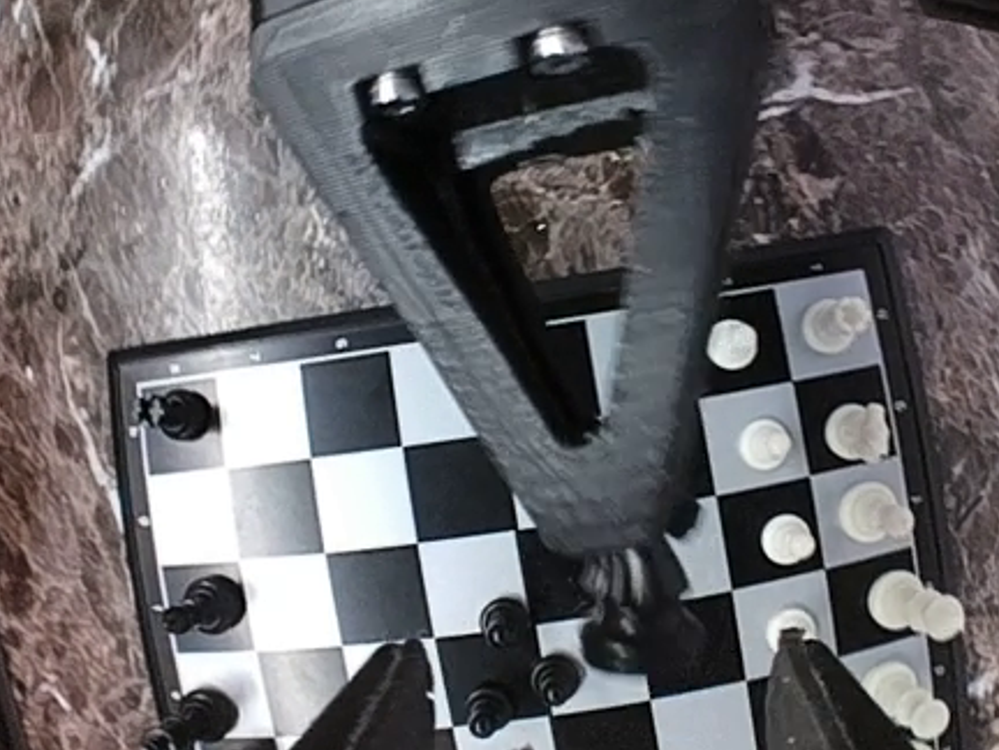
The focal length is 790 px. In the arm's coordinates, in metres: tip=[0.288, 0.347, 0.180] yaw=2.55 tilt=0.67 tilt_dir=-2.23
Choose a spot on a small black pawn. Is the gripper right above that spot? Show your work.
Small black pawn: pixel (489, 707)
Spot straight below the gripper: (576, 543)
Offset right in the image ~ -0.028 m
Offset up in the image ~ -0.051 m
Image right, in the arm's axes = (cos(yaw), sin(yaw)) = (cos(2.55), sin(2.55)) = (-0.830, 0.558)
Image up, in the arm's axes = (-sin(yaw), cos(yaw)) = (-0.558, -0.830)
Move = offset right * image right + offset up * image up = -0.028 * (-0.830, 0.558) + (-0.051) * (-0.558, -0.830) = (0.052, 0.027) m
Goal = tip + move = (0.288, 0.347) + (0.052, 0.027) = (0.340, 0.374) m
Distance to move = sqrt(0.052**2 + 0.027**2) = 0.059 m
Lined up (within 0.02 m)? 0.059 >= 0.02, so no
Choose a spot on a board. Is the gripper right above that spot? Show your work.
Board: pixel (345, 491)
Spot straight below the gripper: (576, 543)
Offset right in the image ~ -0.075 m
Offset up in the image ~ 0.016 m
Image right, in the arm's axes = (cos(yaw), sin(yaw)) = (cos(2.55), sin(2.55)) = (-0.830, 0.558)
Image up, in the arm's axes = (-sin(yaw), cos(yaw)) = (-0.558, -0.830)
Move = offset right * image right + offset up * image up = -0.075 * (-0.830, 0.558) + 0.016 * (-0.558, -0.830) = (0.053, -0.055) m
Goal = tip + move = (0.288, 0.347) + (0.053, -0.055) = (0.341, 0.292) m
Distance to move = sqrt(0.053**2 + (-0.055)**2) = 0.076 m
Lined up (within 0.02 m)? 0.076 >= 0.02, so no
